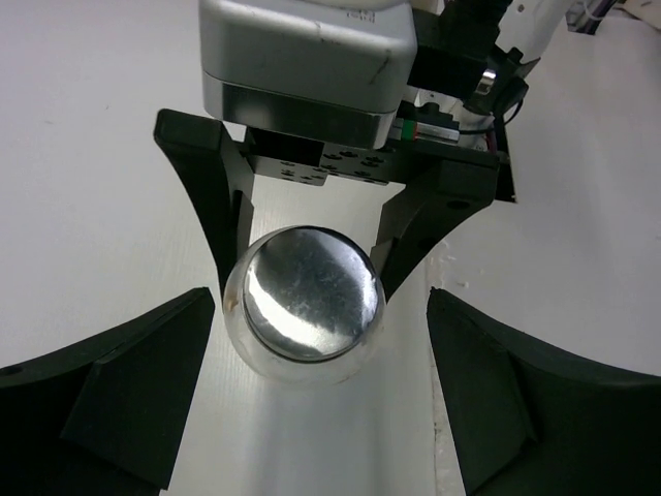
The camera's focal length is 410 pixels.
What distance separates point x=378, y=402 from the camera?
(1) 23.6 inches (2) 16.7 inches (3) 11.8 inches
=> (2) 16.7 inches
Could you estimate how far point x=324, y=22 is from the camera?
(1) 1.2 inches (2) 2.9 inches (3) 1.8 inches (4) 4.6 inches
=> (2) 2.9 inches
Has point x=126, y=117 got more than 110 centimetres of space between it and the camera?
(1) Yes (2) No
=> (2) No
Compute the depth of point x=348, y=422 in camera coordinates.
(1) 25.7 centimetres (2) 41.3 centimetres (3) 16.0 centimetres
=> (2) 41.3 centimetres
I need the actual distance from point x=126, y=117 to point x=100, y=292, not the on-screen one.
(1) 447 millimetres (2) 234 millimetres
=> (2) 234 millimetres
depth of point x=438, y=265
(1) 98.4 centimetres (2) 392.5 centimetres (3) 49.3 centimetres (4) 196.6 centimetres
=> (3) 49.3 centimetres
